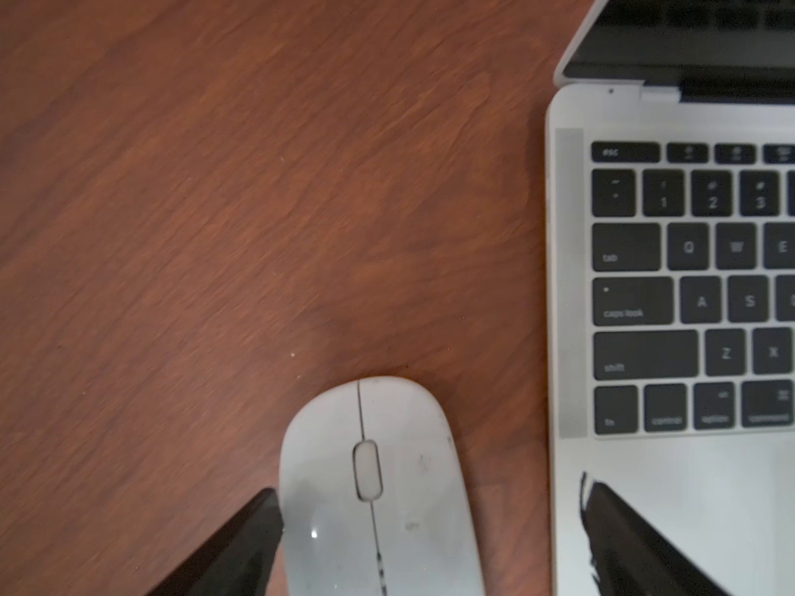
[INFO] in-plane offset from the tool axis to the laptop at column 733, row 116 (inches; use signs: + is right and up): 4, 4
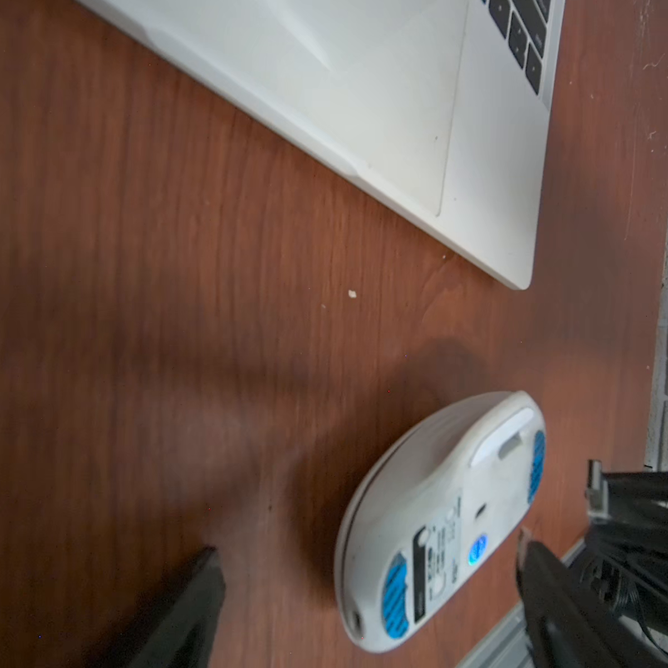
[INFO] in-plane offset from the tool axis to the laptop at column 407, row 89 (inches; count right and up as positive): 0, 4
